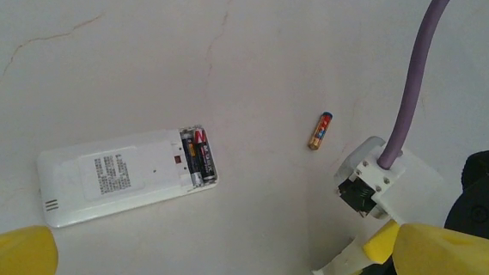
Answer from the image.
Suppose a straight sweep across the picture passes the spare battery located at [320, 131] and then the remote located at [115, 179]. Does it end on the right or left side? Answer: left
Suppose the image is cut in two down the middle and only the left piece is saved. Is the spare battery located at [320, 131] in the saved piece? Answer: no
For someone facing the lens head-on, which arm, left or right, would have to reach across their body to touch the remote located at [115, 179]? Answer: left
